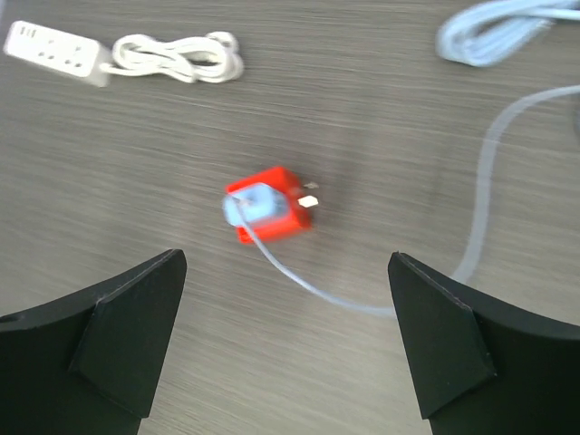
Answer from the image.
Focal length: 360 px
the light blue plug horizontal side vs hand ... left
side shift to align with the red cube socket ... right by 0.007 m
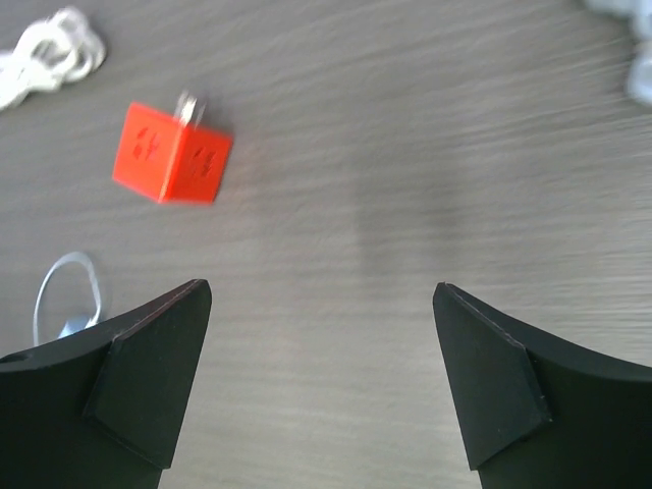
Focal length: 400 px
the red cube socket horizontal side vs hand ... left
